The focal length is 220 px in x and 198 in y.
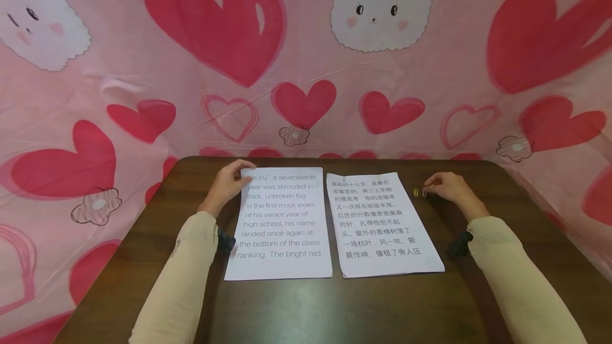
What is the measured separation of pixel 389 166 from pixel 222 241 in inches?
20.15

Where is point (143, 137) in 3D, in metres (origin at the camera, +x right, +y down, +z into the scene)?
(-0.430, -0.099, 0.582)

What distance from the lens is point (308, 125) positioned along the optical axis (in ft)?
2.010

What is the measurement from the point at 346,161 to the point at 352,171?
5.3cm

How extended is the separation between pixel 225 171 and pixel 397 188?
1.463 feet

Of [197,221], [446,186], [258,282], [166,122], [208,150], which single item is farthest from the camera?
[208,150]

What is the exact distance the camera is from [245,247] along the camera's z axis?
1.582 feet

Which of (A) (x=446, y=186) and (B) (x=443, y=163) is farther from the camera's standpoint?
(B) (x=443, y=163)

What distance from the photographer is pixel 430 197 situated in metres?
0.591

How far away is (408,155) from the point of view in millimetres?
685

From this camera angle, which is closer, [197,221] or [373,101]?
[197,221]

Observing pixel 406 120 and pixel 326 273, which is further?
pixel 406 120

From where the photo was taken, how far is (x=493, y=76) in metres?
0.482

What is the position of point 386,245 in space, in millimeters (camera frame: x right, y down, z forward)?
(175, 183, 489)

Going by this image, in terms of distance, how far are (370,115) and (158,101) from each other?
0.523 meters

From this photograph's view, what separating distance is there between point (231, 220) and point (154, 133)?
0.336 meters

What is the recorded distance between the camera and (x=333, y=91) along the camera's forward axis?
0.535m

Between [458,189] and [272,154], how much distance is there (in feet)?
1.632

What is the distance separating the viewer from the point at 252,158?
722 mm

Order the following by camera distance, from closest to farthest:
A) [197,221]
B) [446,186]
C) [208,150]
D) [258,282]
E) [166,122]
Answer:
[197,221] → [258,282] → [446,186] → [166,122] → [208,150]

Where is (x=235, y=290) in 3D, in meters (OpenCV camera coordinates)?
(-0.136, 0.254, 0.423)

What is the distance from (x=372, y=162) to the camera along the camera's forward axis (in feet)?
2.297

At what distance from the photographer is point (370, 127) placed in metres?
0.612
